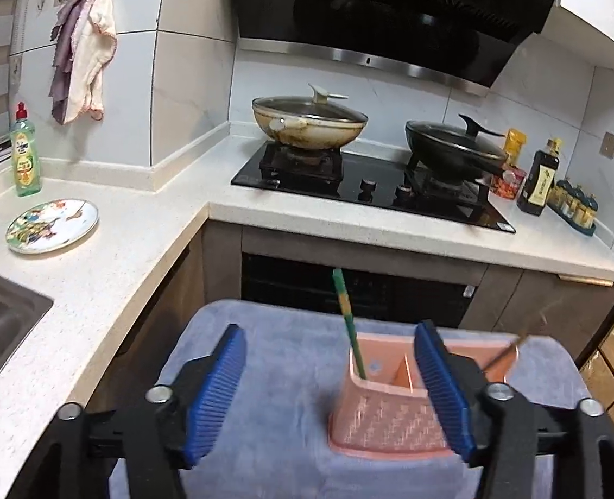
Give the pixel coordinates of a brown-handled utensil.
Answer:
[505,352]

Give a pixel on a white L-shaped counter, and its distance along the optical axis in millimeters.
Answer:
(110, 278), 434 millimeters

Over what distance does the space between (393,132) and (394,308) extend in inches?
26.21

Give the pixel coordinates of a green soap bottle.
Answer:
[24, 153]

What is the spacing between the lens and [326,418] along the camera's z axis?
0.374 metres

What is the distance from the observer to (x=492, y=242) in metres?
0.717

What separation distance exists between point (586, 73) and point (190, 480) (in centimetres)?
172.8

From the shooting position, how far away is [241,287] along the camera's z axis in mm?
822

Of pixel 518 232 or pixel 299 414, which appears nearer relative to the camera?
pixel 299 414

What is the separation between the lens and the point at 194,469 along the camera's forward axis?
291 mm

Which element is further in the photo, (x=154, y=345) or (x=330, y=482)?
(x=154, y=345)

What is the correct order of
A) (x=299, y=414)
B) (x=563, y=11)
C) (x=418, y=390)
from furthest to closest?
(x=563, y=11) > (x=299, y=414) > (x=418, y=390)

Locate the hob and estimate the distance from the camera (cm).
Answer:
[371, 188], 80.8 cm

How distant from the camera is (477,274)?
0.745 metres

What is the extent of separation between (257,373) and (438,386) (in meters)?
0.374

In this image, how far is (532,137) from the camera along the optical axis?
1.074 metres

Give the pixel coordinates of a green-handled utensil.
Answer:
(347, 321)

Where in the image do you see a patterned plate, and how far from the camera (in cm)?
[51,226], 49.7 cm

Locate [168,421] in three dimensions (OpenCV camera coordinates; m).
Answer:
(-0.036, 0.043, 0.071)

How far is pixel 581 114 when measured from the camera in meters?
0.979

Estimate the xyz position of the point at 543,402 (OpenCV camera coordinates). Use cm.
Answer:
(36.3, 24.5, 38.5)

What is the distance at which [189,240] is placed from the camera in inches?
24.08

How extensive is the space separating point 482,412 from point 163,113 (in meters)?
0.778
